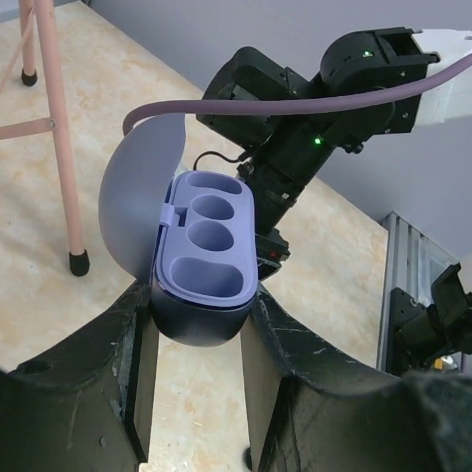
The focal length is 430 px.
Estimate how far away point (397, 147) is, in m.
0.78
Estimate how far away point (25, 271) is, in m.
0.41
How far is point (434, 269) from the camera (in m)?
0.79
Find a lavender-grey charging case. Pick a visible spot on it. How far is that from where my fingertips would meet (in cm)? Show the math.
Where the fingertips would meet: pixel (197, 288), depth ~ 14.9 cm
Lavender-grey charging case: pixel (177, 229), depth ~ 11.9 cm
Forward = object depth - fingertip depth = 11.9 - 14.9 = -3.0 cm
Right of the fingertips ~ -0.6 cm
Down from the fingertips ~ -2.0 cm
Distance = sqrt(forward**2 + right**2 + down**2) = sqrt((-3.0)**2 + (-0.6)**2 + (-2.0)**2) = 3.7 cm
